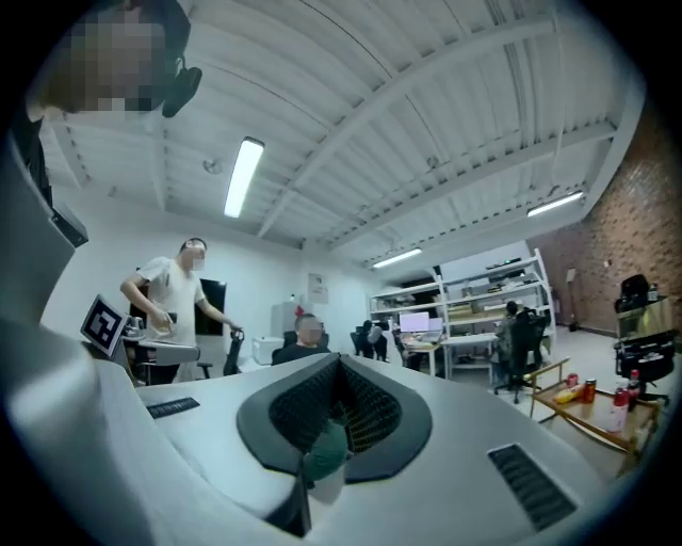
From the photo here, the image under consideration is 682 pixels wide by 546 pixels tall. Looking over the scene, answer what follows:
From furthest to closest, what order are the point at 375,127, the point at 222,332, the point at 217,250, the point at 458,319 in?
the point at 458,319
the point at 217,250
the point at 222,332
the point at 375,127

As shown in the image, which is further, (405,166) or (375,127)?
(405,166)

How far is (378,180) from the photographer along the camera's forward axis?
8.955 ft

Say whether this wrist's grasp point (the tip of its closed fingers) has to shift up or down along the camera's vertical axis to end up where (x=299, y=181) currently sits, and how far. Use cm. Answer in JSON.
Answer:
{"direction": "up", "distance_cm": 157.1}

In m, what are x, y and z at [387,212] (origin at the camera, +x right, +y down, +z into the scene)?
(1.254, -1.513, 3.653)

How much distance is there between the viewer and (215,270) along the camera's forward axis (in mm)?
3023

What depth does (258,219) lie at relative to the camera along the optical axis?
3.516 meters

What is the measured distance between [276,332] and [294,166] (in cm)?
320.3

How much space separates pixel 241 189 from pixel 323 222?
7.800ft

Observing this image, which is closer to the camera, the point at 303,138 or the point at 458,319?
the point at 303,138

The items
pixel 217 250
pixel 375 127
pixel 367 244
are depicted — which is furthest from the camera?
pixel 367 244

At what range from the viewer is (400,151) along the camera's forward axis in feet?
6.768

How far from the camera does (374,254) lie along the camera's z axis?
239.49 inches

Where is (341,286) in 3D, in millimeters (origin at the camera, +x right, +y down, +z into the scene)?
(196, 383, 5389)

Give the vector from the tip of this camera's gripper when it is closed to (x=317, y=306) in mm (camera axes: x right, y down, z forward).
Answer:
(-522, 843, 4372)

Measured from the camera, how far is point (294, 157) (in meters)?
2.067

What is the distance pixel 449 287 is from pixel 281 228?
5.476 m

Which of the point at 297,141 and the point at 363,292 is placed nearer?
the point at 297,141

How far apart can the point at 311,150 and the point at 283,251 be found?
9.387 feet

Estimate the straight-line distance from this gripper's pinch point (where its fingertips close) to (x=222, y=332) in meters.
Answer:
2.895

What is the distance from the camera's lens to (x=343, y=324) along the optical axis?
504.3cm

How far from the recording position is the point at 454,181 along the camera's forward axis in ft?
7.955

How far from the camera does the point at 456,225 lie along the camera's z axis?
13.486 ft

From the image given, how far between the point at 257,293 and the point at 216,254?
130.1cm

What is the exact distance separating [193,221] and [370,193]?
3.964m

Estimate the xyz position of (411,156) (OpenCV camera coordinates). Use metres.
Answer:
(1.231, -1.922, 2.107)

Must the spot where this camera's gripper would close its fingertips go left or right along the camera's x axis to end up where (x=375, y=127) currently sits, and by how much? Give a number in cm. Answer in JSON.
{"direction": "right", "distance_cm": 55.3}
